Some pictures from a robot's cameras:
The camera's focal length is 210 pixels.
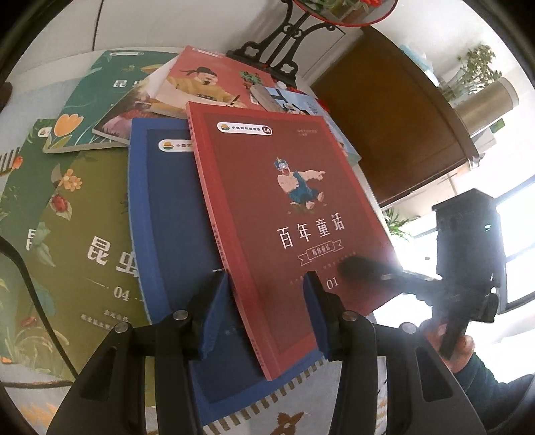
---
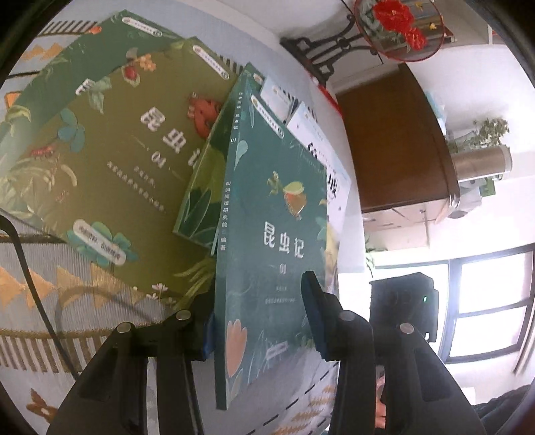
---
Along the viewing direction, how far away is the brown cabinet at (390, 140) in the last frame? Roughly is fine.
390 millimeters

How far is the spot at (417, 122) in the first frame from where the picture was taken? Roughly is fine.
268 millimeters

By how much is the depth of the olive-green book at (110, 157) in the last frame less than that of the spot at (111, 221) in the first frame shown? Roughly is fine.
23 millimeters

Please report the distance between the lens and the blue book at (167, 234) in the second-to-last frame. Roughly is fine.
111 millimeters

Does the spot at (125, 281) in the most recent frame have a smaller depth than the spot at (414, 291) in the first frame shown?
yep

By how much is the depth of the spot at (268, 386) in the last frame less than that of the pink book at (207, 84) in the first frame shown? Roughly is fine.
39 millimeters

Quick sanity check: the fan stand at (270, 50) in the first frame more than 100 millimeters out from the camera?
yep

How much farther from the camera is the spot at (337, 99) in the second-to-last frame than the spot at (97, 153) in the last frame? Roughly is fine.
312 millimeters

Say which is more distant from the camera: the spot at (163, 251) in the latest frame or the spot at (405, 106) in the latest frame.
the spot at (405, 106) in the latest frame

